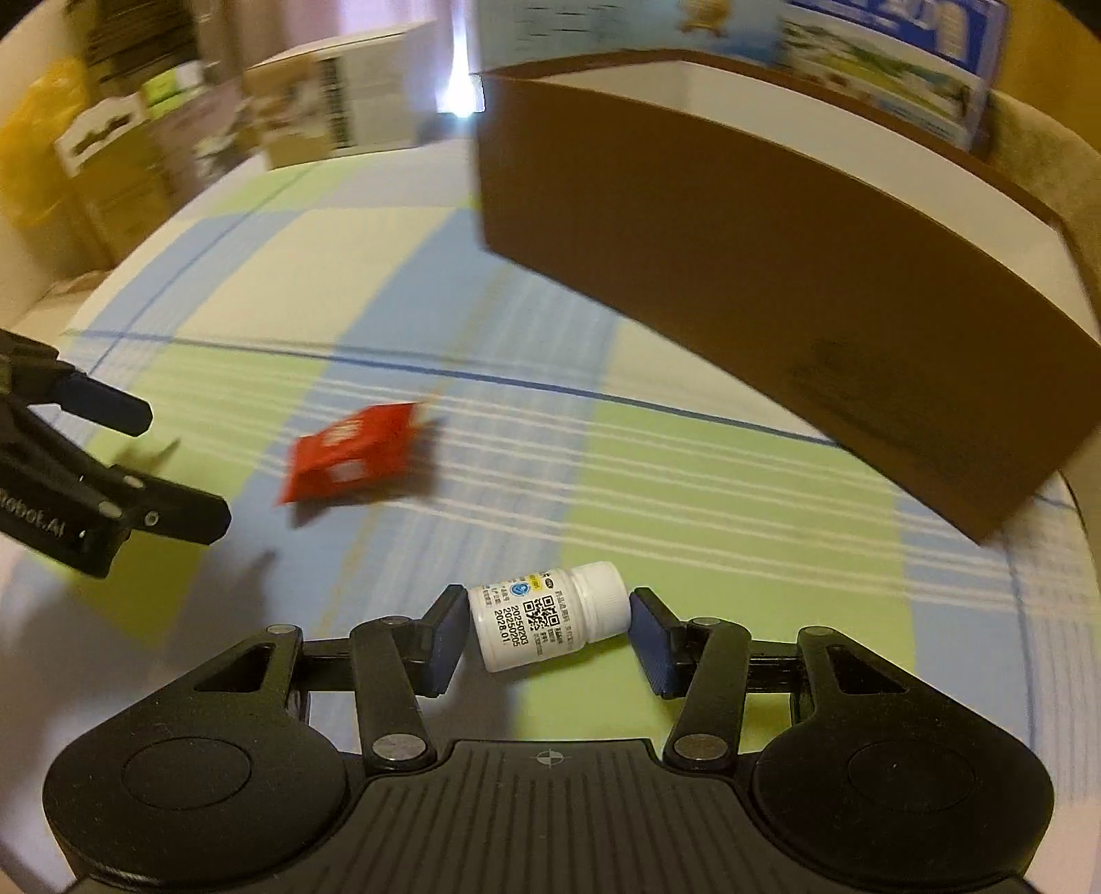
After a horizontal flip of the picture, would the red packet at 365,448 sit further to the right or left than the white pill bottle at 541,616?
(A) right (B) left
A
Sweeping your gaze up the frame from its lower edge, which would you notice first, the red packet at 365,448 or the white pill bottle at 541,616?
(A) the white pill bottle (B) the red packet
A
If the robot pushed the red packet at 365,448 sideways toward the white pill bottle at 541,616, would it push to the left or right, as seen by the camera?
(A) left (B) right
B
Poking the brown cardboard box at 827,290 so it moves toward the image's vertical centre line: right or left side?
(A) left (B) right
B
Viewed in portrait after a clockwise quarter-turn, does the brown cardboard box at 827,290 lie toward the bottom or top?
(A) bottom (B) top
A
